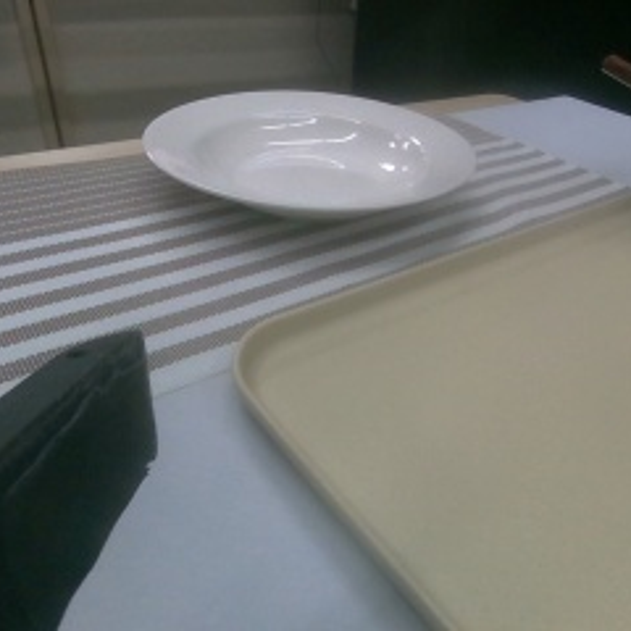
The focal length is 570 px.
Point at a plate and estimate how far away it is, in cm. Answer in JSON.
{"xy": [314, 148], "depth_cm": 43.0}
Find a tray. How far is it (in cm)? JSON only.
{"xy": [598, 369], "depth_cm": 25.6}
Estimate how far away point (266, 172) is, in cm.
38.9
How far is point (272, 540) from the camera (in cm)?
17.6
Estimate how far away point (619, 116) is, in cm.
63.3
